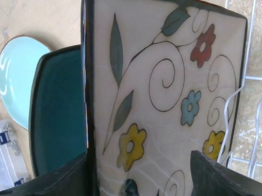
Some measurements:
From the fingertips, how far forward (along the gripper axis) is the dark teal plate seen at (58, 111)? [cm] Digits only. 5.8
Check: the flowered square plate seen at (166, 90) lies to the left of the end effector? no
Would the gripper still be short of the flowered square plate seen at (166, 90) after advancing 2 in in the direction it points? no
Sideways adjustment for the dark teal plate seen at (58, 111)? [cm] left by 7.7
